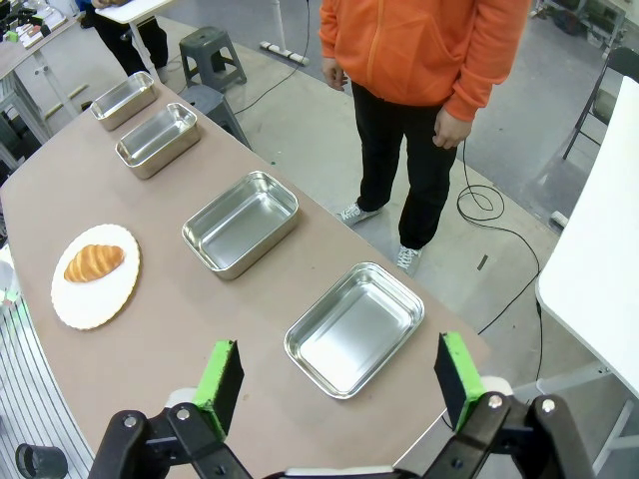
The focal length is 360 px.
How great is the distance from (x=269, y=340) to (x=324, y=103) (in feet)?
6.337

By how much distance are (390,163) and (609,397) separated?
1467mm

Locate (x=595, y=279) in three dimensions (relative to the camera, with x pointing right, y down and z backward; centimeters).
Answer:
(52.1, 6.2, -53.8)

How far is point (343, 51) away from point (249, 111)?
150.5cm

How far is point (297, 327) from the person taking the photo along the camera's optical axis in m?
0.494

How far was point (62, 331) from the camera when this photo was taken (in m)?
0.556

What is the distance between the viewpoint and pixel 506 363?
51.89 inches

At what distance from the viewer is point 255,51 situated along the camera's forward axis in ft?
8.354

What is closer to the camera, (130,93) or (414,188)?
(130,93)

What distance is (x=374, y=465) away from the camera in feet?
1.423

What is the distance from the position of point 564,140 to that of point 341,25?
6.357 feet

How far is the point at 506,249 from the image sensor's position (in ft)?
5.157

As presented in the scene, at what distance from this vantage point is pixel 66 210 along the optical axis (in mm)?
699

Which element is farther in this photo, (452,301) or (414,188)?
(452,301)

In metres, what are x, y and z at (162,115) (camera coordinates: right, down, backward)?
(-0.373, -0.313, -0.756)

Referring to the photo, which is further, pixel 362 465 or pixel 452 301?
pixel 452 301

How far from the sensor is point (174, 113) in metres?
0.765

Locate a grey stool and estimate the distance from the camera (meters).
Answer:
(212,49), 1.958 meters
